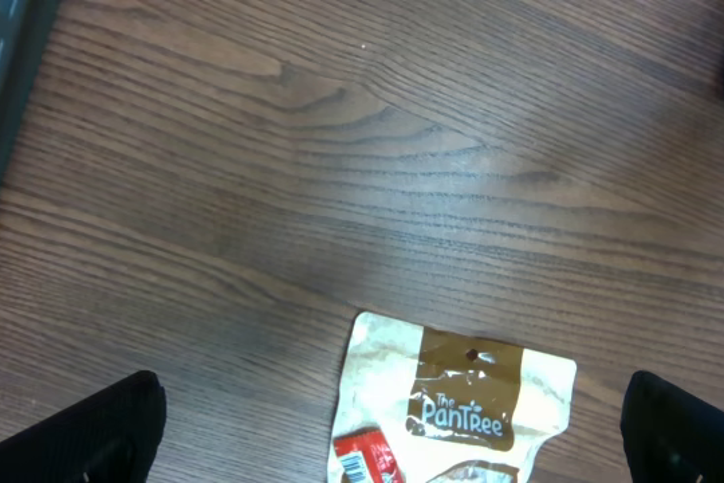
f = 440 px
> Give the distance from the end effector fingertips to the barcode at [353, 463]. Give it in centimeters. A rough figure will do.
20 centimeters.
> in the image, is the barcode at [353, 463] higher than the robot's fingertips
No.
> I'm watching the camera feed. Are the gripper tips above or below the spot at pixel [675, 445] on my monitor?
Above.
